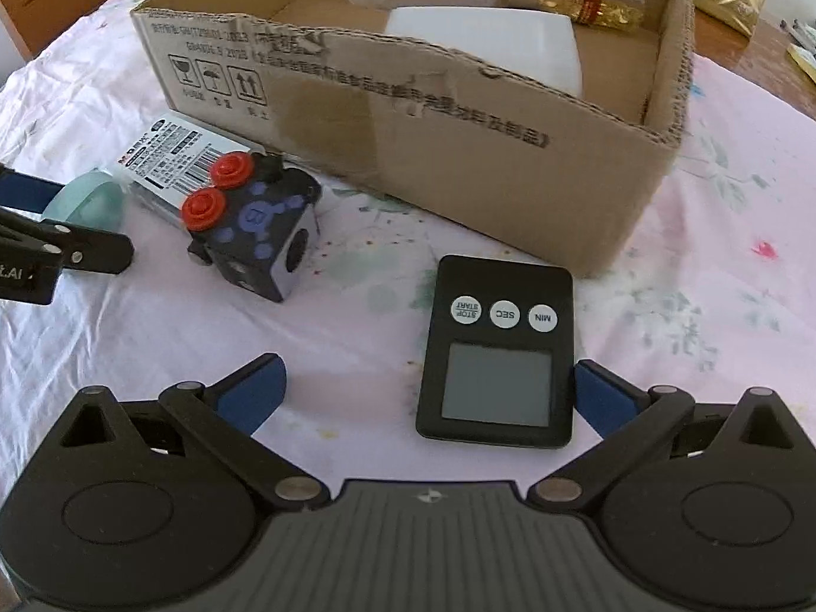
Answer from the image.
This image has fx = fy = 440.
Q1. I'm wondering whether the black timer is less wide than 3 cm. (yes/no)
A1. no

Q2. I want to know how far the black timer located at column 498, row 355 is from the cardboard box located at column 444, row 130. [cm]
A2. ~7.6 cm

Q3. camera to the black timer distance pls
[cm]
A3. ~14.5 cm

